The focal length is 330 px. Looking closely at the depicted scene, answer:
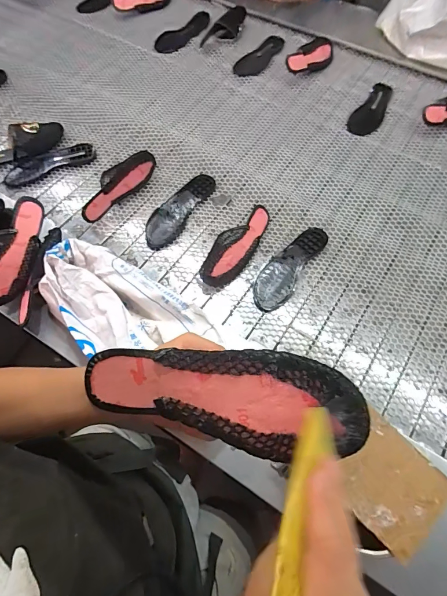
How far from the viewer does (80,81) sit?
3.513 ft

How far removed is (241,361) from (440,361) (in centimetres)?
65.0

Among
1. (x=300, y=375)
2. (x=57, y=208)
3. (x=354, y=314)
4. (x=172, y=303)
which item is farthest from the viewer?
(x=57, y=208)

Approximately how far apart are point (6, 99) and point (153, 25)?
567 mm

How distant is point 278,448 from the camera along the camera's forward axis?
269 mm

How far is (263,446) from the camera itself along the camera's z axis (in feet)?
0.890

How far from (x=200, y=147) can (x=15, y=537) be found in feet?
3.137

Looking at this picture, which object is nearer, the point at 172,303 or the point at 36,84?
the point at 172,303

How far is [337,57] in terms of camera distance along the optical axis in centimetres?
110.5

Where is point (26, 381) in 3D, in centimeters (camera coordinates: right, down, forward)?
(-21.0, 8.9, 35.8)

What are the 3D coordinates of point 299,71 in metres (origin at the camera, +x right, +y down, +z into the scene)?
(0.240, -0.717, 1.049)

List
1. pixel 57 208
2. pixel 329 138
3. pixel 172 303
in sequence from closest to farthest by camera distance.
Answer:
1. pixel 172 303
2. pixel 57 208
3. pixel 329 138

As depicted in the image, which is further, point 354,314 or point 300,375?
point 354,314

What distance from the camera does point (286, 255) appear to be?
0.818 metres

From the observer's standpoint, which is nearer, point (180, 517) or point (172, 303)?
point (180, 517)

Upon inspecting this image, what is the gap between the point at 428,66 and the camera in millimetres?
1081

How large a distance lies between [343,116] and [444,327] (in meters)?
0.695

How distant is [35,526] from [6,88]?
4.161 feet

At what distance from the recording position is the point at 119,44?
3.674 ft

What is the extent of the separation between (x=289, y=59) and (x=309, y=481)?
118.8 cm

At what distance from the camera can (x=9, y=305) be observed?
762 millimetres

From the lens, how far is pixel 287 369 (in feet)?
0.864

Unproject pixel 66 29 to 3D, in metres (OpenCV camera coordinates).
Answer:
(-0.540, -0.926, 1.158)
